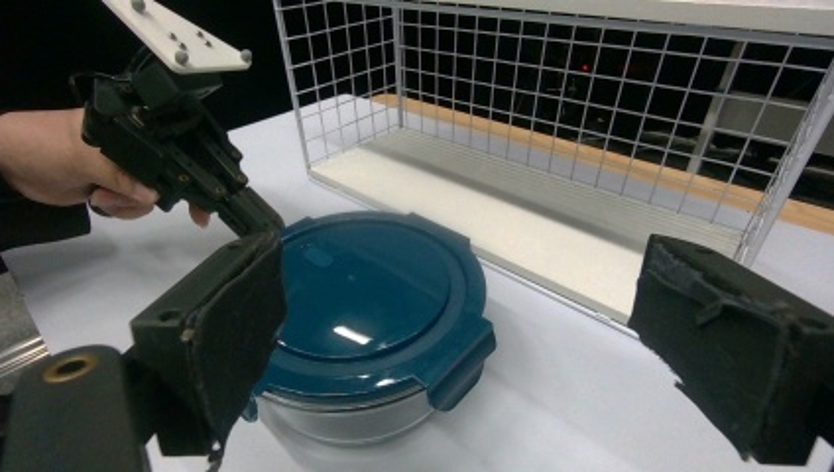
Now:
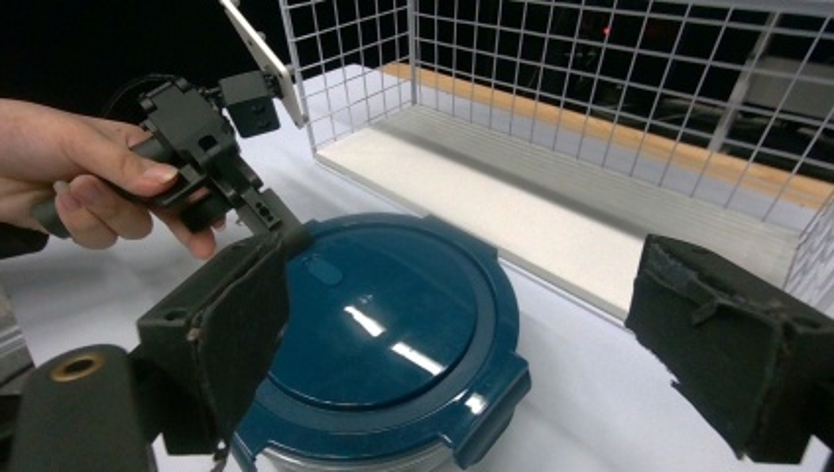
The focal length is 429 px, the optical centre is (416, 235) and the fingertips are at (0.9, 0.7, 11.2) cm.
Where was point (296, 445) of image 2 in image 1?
[290, 386]
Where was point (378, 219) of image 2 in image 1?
[366, 216]
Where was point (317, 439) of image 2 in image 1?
[309, 382]
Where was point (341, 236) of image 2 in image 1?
[332, 230]
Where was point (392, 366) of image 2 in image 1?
[375, 328]
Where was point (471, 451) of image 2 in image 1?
[443, 393]
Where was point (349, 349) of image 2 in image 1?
[338, 316]
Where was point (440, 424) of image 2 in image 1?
[415, 370]
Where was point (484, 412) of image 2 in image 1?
[454, 360]
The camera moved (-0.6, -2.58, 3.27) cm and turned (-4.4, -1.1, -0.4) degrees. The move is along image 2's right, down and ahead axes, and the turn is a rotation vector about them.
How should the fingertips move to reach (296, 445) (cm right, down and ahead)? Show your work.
In image 1: (290, 386)
Lens distortion: small
Without the rotation = (290, 386) rotated by (4.4, 1.1, 0.4) degrees = (301, 348)
Shift in y = 348 − 445 = -97 px
Pixels from centre = 348 − 235 = 113 px
Depth = (focal length × move down − pixels from centre × move ahead) / shift = (429 × (-2.58) − 113 × 3.27) / (-97) = (-1106.82 − 369.51) / (-97) = -1476.33 / (-97) = 15.2 cm
Right of the camera = (x − centre x) × depth / focal length = (296 − 416) × 15.2 / 429 = -4.3 cm
Down from the camera = (y − centre y) × depth / focal length = (445 − 235) × 15.2 / 429 = 7.4 cm
Offset = (right, down, depth) − fingertips = (-4.3, 7.4, 15.2) − (0.9, 0.7, 11.2) = (-5.2, 6.7, 4.0) cm
Between the fingers? no
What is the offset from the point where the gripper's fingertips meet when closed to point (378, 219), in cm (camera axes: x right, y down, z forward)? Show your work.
In image 1: (366, 216)
Lens distortion: small
Without the rotation = (366, 216) rotated by (4.4, 1.1, 0.4) degrees = (374, 183)
Shift in y = 183 − 219 = -36 px
Pixels from centre = 183 − 235 = -52 px
Depth = (focal length × move down − pixels from centre × move ahead) / shift = (429 × (-2.58) − (-52) × 3.27) / (-36) = (-1106.82 − (-170.04)) / (-36) = -936.78 / (-36) = 26.0 cm
Right of the camera = (x − centre x) × depth / focal length = (378 − 416) × 26.0 / 429 = -2.3 cm
Down from the camera = (y − centre y) × depth / focal length = (219 − 235) × 26.0 / 429 = -1.0 cm
Offset = (right, down, depth) − fingertips = (-2.3, -1.0, 26.0) − (0.9, 0.7, 11.2) = (-3.2, -1.7, 14.8) cm
Between the fingers? no
